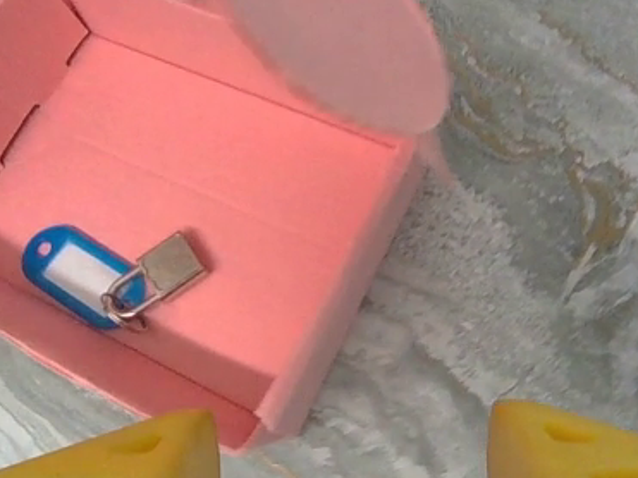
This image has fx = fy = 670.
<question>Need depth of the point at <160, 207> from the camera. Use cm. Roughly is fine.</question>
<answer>24 centimetres</answer>
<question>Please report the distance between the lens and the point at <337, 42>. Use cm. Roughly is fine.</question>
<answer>8 centimetres</answer>
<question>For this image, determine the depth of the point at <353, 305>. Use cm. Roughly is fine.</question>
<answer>20 centimetres</answer>
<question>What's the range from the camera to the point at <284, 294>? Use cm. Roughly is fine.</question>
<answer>22 centimetres</answer>
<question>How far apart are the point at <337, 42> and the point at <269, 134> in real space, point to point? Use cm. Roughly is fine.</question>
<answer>16 centimetres</answer>
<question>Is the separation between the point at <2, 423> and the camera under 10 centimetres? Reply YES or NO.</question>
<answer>NO</answer>
